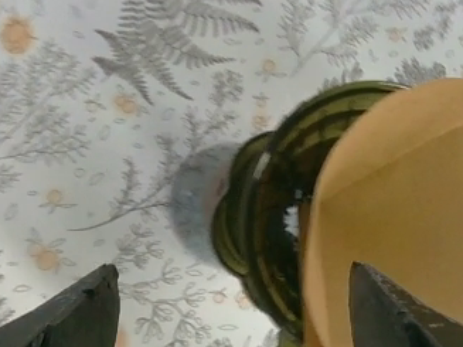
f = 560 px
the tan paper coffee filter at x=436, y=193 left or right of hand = right
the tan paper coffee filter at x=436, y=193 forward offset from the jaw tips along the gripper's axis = 4.0 cm
